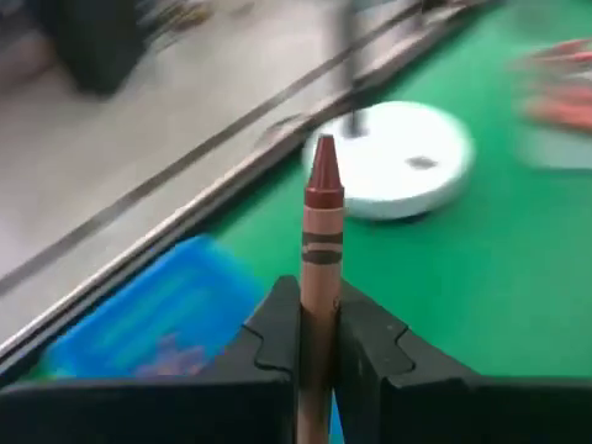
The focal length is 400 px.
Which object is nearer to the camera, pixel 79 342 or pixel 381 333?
pixel 381 333

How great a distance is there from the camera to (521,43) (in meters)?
0.467

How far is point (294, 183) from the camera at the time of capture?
371mm

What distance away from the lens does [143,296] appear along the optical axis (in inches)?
10.16

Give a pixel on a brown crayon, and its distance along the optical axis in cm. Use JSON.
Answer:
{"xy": [320, 211], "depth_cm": 7.8}

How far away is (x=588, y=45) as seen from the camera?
1.461ft

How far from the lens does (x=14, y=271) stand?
4.619 ft

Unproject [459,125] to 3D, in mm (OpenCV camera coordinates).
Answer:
(158, -94, 395)

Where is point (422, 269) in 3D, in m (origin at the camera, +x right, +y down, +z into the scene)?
(0.093, 0.035, 0.300)

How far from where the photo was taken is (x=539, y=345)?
25.7cm

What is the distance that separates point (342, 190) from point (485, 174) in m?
0.314

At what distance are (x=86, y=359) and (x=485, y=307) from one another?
0.868 feet

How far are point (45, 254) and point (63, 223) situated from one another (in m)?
0.150

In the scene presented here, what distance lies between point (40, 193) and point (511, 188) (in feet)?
6.089

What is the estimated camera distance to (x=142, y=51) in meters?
2.335

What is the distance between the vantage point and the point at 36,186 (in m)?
1.705

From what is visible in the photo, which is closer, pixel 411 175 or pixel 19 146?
pixel 411 175

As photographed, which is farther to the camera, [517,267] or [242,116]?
[242,116]
